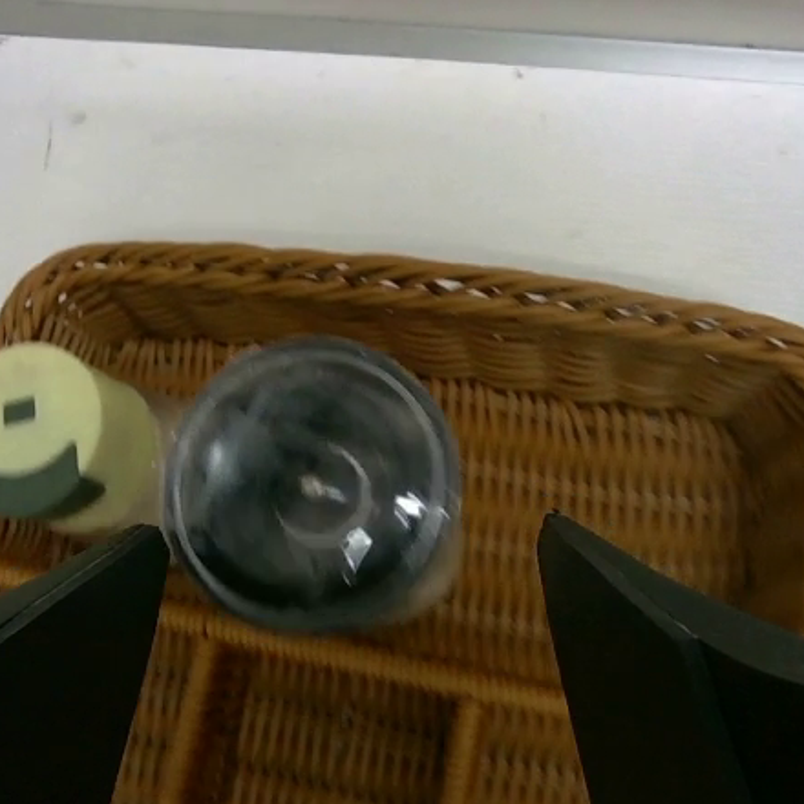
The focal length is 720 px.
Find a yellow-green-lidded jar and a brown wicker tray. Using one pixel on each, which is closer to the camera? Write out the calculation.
Yellow-green-lidded jar: pixel (52, 441), depth ~ 18.6 cm
Brown wicker tray: pixel (737, 366), depth ~ 22.8 cm
Depths: 18.6 < 22.8
Closer to the camera: yellow-green-lidded jar
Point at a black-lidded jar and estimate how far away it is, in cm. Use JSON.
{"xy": [313, 479], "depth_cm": 14.8}
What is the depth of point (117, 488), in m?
0.203
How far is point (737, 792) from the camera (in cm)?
6.9
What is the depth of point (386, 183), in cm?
32.1
